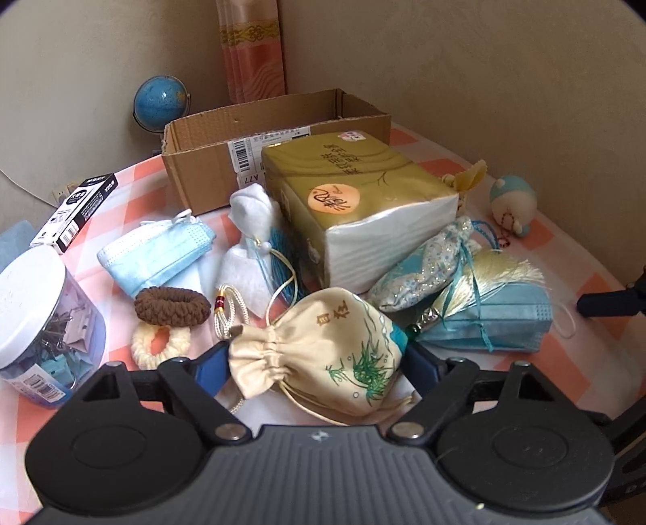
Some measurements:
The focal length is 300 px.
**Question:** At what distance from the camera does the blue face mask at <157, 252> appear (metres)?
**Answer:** 0.189 metres

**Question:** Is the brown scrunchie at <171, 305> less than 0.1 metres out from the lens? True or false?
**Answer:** false

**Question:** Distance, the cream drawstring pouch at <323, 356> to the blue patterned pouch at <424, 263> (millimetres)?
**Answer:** 71 millimetres

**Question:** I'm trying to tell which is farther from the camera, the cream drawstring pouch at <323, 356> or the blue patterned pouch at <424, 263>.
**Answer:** the blue patterned pouch

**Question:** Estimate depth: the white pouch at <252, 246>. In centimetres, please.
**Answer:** 19.3 centimetres

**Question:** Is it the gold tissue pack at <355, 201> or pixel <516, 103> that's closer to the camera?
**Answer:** the gold tissue pack at <355, 201>

